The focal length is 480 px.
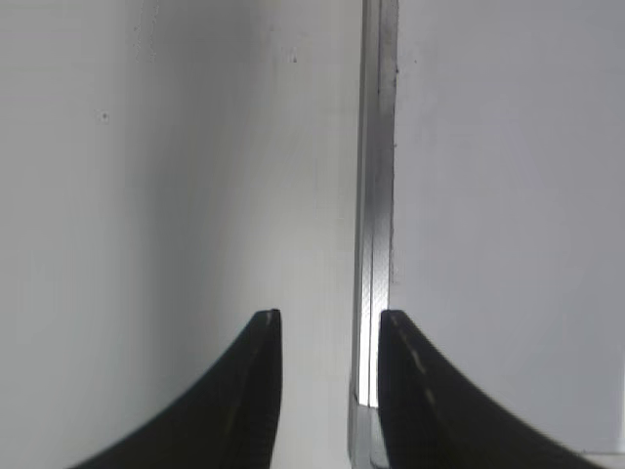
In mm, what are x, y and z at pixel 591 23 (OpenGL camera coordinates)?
(168, 117, -292)

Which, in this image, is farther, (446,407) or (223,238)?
(223,238)

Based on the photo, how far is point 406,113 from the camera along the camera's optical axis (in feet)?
0.95

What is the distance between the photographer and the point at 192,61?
291mm

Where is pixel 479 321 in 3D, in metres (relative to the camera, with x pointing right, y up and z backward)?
(0.101, -0.062, -0.292)

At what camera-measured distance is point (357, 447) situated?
0.28m

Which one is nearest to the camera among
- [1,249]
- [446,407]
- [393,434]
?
[446,407]

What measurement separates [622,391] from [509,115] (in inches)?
7.14

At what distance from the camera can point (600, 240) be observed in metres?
0.29

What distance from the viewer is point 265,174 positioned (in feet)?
0.96

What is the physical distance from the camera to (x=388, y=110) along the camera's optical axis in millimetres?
289

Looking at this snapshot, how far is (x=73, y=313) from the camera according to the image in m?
0.29

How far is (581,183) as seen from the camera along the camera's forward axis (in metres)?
0.29

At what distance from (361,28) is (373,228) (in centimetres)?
12.1

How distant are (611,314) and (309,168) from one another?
0.668 feet

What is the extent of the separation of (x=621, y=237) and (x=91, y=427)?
0.34m

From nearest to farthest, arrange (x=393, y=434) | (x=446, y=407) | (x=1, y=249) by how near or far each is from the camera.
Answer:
(x=446, y=407)
(x=393, y=434)
(x=1, y=249)

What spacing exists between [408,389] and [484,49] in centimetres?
25.8

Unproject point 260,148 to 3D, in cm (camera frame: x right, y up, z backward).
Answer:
(-3.2, 4.3, -29.3)

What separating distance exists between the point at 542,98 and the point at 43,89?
298 millimetres

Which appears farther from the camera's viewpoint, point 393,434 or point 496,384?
point 496,384

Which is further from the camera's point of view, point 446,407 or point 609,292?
point 609,292

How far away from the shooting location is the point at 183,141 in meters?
0.29
